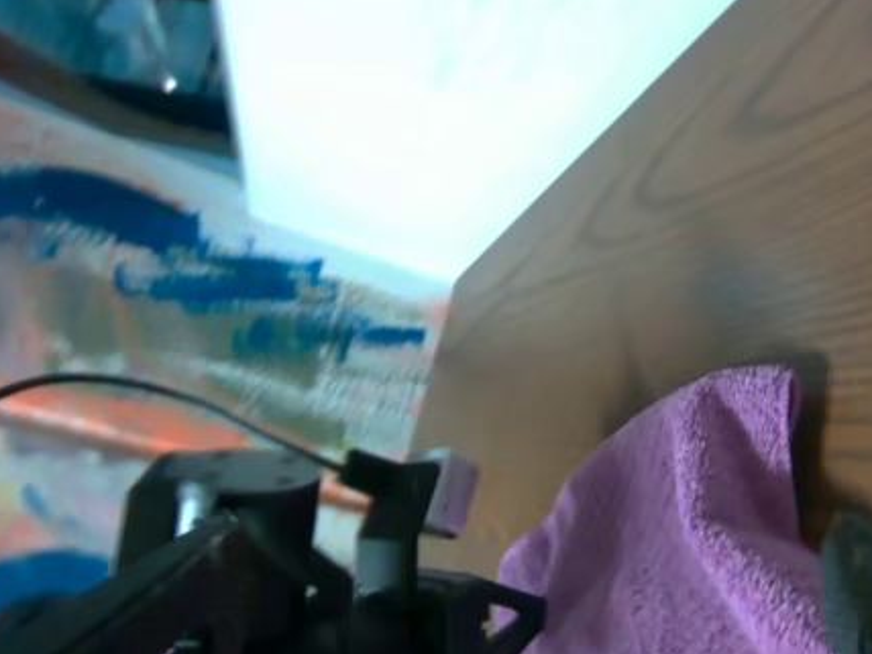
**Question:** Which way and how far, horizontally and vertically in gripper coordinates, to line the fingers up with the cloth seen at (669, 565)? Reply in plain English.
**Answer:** Go 5.9 centimetres to the right and 13.6 centimetres down.

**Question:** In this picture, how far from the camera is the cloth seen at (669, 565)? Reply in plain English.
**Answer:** It's about 27.7 centimetres away.

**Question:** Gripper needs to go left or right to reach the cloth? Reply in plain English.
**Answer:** From what I can see, right.

